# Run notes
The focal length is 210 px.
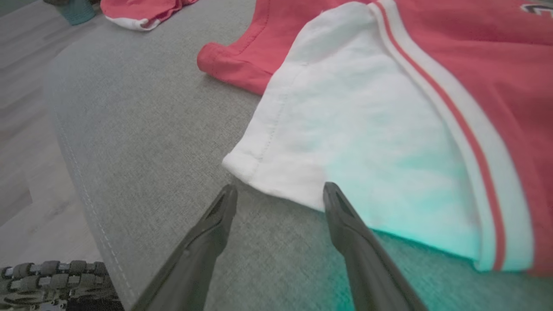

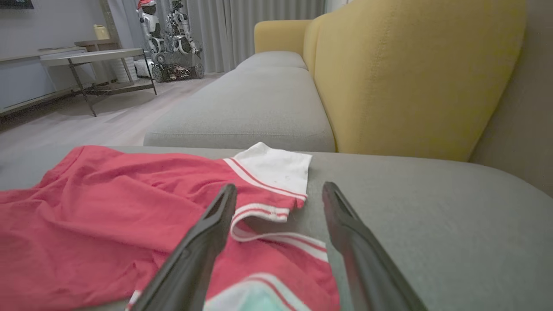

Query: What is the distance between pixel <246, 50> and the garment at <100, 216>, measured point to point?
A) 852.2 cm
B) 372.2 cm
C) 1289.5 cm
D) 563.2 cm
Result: B
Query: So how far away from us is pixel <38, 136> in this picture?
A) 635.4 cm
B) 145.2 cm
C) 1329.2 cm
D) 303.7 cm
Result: B
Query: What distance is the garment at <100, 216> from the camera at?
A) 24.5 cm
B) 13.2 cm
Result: A
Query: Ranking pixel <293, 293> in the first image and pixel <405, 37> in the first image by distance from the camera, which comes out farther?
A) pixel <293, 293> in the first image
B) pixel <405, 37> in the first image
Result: B
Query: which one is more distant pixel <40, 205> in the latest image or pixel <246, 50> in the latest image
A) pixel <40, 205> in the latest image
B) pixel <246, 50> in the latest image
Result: B
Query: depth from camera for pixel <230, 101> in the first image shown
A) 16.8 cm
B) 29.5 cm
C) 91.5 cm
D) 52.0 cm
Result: A
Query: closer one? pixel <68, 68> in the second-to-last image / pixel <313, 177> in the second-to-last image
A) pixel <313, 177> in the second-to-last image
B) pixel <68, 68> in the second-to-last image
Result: A
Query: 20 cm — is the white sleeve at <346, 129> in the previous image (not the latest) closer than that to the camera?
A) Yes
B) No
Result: A
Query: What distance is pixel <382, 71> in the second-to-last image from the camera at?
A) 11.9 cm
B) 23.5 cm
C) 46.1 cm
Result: A
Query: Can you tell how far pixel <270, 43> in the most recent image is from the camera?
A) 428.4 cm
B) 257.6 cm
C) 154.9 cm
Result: B
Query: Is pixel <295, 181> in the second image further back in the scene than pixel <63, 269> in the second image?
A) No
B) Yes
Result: B
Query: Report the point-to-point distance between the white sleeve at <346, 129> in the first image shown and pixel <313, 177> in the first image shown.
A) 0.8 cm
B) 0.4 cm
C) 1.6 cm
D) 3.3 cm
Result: D
